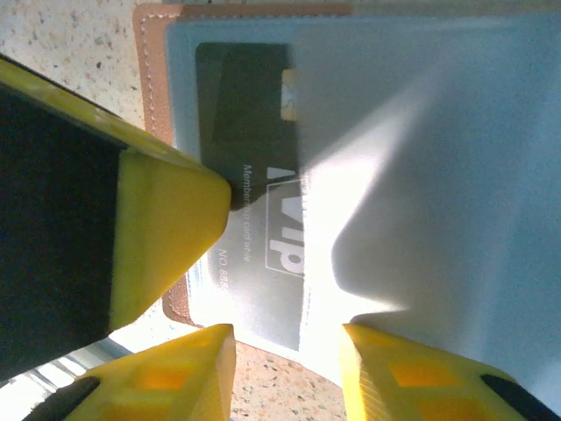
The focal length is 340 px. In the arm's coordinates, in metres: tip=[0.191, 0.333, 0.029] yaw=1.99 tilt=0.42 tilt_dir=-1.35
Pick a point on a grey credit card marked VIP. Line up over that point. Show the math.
Grey credit card marked VIP: pixel (255, 175)
Going straight down, the gripper lands at: (304, 312)
Offset right in the picture ≈ -0.014 m
Offset up in the picture ≈ 0.042 m
Picture right, in the arm's axes = (cos(yaw), sin(yaw)) = (cos(1.99), sin(1.99)) = (-0.407, 0.913)
Picture up, in the arm's axes = (-sin(yaw), cos(yaw)) = (-0.913, -0.407)
Move = offset right × picture right + offset up × picture up = -0.014 × (-0.407, 0.913) + 0.042 × (-0.913, -0.407) = (-0.033, -0.030) m
Goal = tip + move = (0.191, 0.333) + (-0.033, -0.030) = (0.158, 0.303) m
Distance to move = √((-0.033)² + (-0.030)²) = 0.045 m
Lined up already (within 0.02 m)? 0.045 ≥ 0.02, so no
